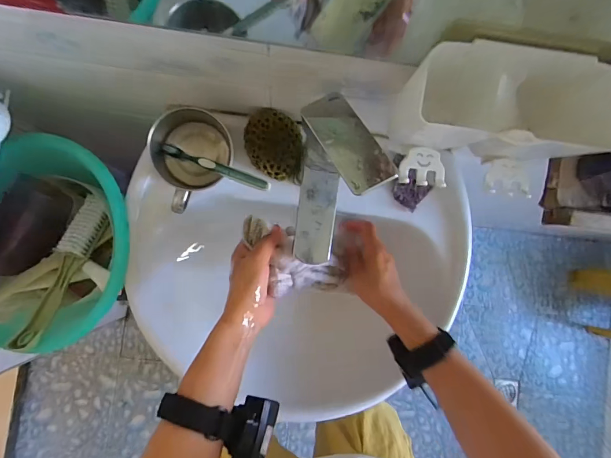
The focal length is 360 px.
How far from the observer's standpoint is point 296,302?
614 millimetres

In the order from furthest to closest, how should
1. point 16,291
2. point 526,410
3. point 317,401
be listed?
1. point 526,410
2. point 317,401
3. point 16,291

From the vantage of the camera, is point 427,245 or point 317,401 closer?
point 427,245

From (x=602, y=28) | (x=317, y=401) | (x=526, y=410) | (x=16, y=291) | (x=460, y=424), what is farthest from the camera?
(x=526, y=410)

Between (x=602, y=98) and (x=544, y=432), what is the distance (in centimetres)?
144.6

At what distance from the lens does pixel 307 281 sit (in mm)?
460

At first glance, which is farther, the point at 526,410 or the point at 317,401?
the point at 526,410

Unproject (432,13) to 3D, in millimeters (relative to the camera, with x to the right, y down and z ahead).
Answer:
(103, -176, 292)

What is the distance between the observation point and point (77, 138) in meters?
0.612

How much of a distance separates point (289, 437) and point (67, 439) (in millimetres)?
713

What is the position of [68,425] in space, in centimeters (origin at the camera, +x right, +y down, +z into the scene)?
(-76.3, 63.3, 114.2)

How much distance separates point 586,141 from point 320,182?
24.5 cm

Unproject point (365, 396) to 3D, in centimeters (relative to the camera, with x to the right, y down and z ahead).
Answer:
(9.1, 25.3, 53.9)

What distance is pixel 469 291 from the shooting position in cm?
132.5

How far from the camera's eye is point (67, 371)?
3.794 ft

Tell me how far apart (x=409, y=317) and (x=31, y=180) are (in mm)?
527

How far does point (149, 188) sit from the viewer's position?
1.576 feet

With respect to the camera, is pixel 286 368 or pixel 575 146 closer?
pixel 575 146

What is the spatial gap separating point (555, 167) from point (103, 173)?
21.30 inches

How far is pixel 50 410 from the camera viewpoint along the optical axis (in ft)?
3.746

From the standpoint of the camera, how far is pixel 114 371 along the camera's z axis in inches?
45.84

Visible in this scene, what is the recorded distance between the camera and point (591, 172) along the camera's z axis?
0.353m

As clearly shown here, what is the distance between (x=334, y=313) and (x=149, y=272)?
0.287 m
